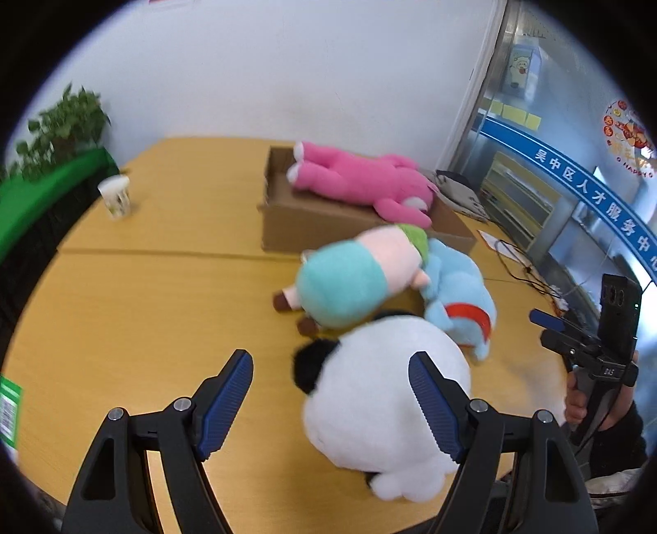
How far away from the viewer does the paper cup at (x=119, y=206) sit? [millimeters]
335

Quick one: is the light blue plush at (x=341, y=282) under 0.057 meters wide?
No.

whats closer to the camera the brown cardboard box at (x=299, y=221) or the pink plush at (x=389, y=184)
brown cardboard box

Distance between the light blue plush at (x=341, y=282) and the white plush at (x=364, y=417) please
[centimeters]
14.5

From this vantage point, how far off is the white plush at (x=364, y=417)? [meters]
0.166

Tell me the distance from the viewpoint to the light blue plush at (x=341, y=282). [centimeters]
27.1

